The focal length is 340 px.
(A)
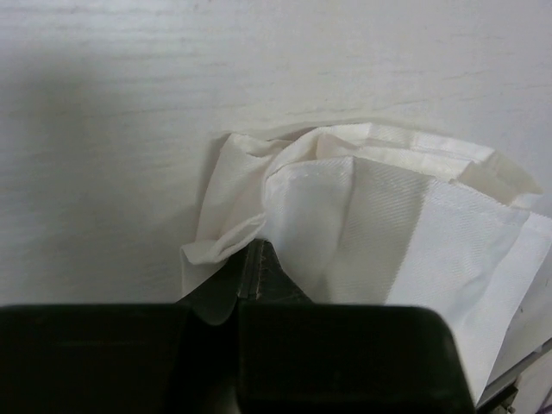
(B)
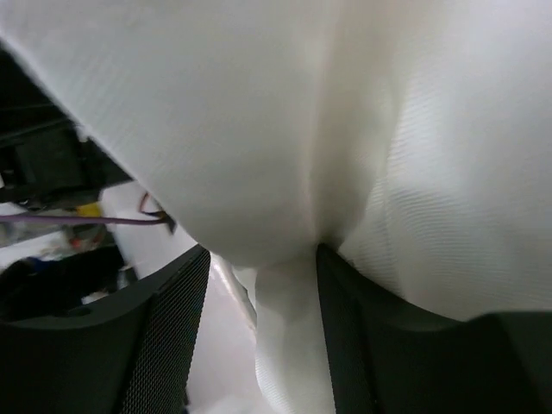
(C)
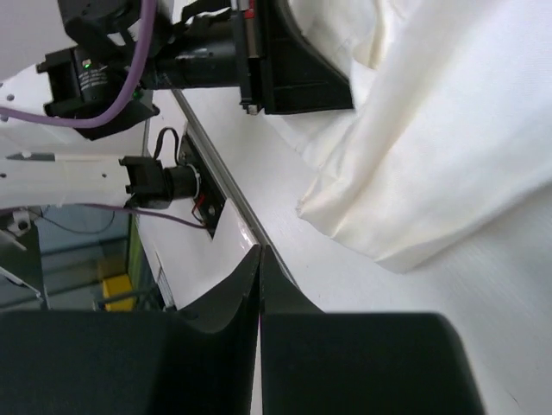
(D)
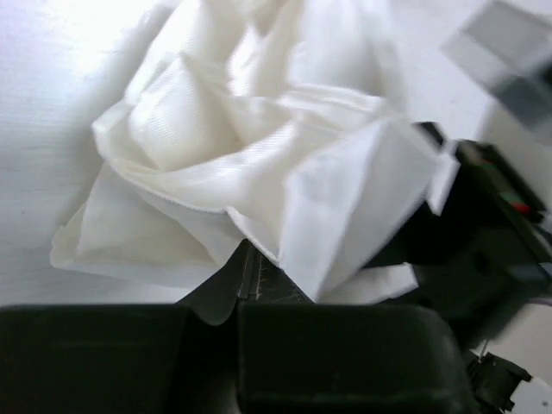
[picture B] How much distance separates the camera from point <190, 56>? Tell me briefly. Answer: About 9.8 centimeters from the camera.
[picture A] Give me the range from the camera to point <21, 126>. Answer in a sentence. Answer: I'd estimate 9.3 centimeters.
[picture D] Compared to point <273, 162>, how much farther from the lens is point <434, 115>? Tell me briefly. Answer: Estimated 18.9 centimeters.
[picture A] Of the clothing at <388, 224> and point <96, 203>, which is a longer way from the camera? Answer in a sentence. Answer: That's the clothing at <388, 224>.
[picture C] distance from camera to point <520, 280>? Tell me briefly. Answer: About 22.9 centimeters.
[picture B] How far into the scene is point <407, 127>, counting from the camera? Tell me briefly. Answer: Around 10.3 centimeters.
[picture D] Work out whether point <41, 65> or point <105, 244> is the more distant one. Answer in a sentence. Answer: Point <105, 244> is the farther one.
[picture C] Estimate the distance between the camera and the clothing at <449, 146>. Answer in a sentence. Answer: It's 22.7 centimeters away.
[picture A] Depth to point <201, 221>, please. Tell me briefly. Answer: About 13.6 centimeters.
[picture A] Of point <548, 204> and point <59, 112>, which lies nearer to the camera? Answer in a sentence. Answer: Point <59, 112> is closest.
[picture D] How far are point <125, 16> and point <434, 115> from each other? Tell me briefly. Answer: 29.4 centimeters or so.
